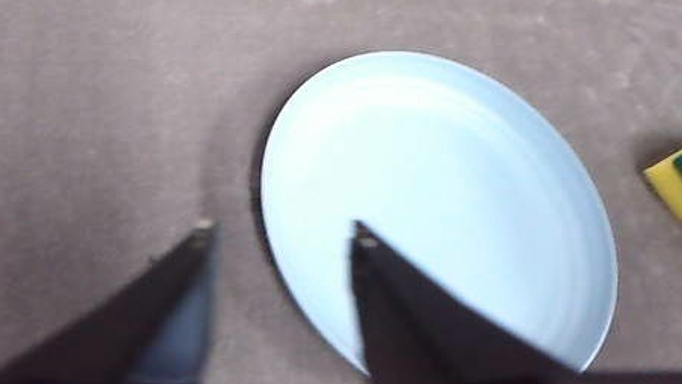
The yellow sponge sits toward which compass direction, east or west, if this photo was taken with the camera level and looking north?
East.
If you push the yellow sponge sideways from its right side, as seen from the camera, does it move away from the gripper or toward the gripper?
Toward the gripper.
